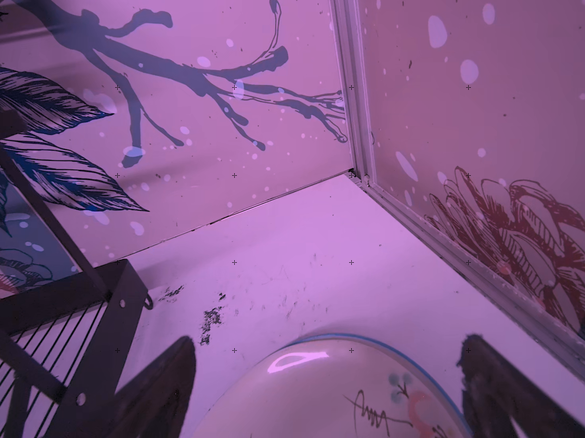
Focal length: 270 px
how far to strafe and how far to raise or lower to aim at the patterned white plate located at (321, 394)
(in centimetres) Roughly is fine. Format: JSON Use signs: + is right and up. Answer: {"right_cm": 0, "up_cm": -15}
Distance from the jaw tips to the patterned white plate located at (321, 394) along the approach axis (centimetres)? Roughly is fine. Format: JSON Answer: {"estimate_cm": 6}
